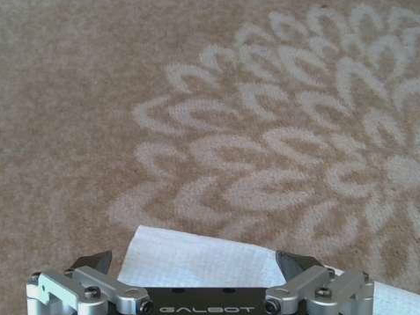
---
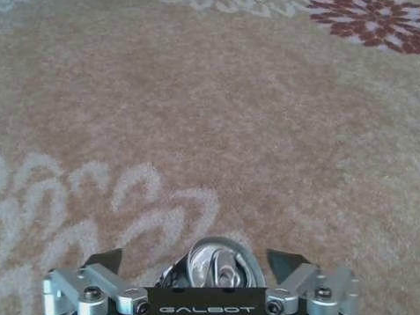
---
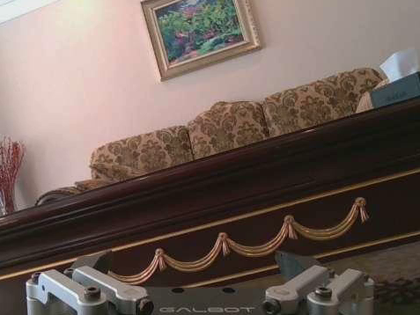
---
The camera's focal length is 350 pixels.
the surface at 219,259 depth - 56cm
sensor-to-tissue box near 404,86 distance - 88cm
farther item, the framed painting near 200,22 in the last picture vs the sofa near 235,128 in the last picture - the framed painting
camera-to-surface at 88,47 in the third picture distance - 279cm
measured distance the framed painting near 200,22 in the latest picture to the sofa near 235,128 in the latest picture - 95cm
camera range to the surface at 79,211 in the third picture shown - 56cm
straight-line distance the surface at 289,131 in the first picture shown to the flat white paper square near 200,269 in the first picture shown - 15cm
